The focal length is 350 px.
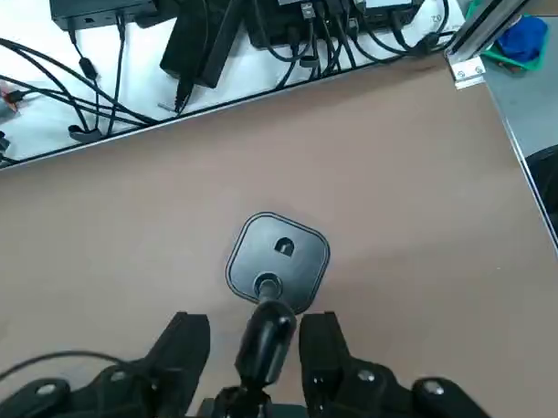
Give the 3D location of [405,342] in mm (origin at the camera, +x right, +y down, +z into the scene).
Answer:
(174, 184, 481)

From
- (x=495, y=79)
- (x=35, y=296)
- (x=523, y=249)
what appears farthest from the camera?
(x=495, y=79)

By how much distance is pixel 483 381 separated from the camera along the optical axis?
0.477 meters

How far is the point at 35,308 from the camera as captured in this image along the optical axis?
1.533ft

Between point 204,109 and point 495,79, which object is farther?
point 495,79

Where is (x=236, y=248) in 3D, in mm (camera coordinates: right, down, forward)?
(-58, 54, 478)

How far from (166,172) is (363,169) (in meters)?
0.286

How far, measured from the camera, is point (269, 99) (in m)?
0.534

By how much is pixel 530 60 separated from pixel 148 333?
1723mm

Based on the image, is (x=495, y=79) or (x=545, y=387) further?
(x=495, y=79)

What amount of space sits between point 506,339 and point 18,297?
673 mm

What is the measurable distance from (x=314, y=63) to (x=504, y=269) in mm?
410

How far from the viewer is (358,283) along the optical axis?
492 millimetres

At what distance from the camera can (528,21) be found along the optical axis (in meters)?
1.432

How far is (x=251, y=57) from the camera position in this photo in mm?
554

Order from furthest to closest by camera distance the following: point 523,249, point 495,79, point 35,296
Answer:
point 495,79 > point 523,249 > point 35,296

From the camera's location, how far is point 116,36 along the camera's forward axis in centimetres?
54.3

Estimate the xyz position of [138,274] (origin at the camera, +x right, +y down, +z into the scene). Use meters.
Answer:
(-0.193, 0.090, 0.481)

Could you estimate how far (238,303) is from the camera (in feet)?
1.574

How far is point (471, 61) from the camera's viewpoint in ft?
1.816

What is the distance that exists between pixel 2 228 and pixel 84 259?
0.123 m

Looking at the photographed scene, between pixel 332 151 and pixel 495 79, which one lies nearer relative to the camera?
pixel 332 151

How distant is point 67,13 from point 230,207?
37.5 centimetres
